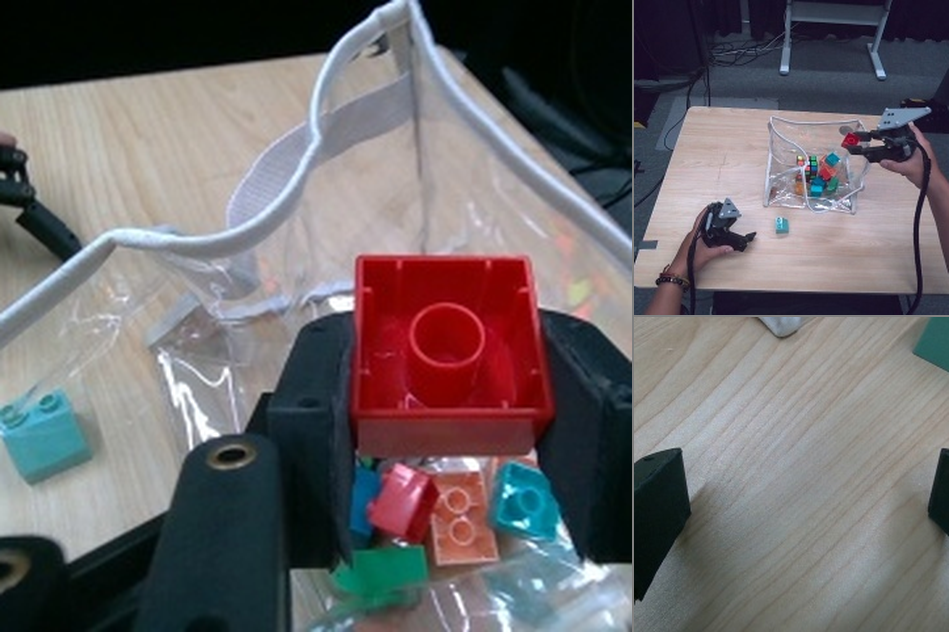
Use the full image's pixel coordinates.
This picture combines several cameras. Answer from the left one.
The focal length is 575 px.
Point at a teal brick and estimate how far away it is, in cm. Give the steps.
Position in the image: (37, 436)
Edges: (24, 397), (60, 470)
Apparent size = sqrt((60 - 24)**2 + (470 - 397)**2) = 81 px
Real size ~ 4.1 cm
Depth = focal length * real size / apparent size = 575 * 4.1 / 81 = 29.1 cm
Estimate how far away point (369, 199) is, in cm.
45.7
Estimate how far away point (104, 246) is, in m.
0.165
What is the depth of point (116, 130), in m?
0.461
